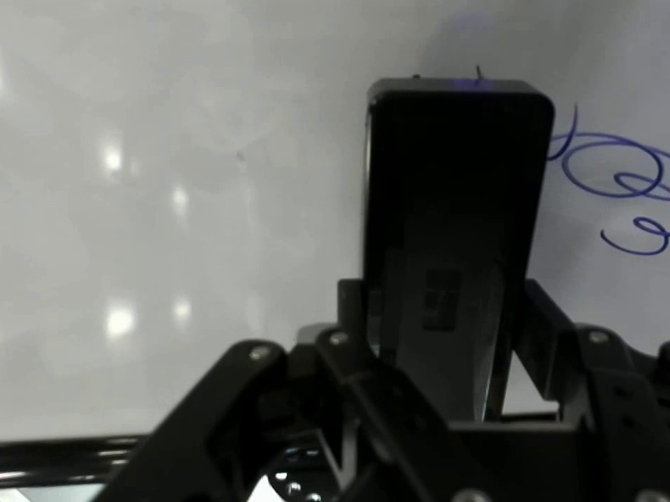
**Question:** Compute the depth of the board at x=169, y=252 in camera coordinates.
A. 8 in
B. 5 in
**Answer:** A. 8 in

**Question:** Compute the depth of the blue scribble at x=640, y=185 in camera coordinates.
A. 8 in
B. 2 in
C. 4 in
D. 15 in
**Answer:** A. 8 in

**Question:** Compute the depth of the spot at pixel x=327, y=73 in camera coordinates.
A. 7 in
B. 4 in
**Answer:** A. 7 in

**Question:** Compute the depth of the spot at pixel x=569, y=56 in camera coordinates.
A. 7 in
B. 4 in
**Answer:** A. 7 in

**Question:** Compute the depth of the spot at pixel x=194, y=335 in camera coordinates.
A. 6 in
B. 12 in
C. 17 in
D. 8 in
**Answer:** D. 8 in

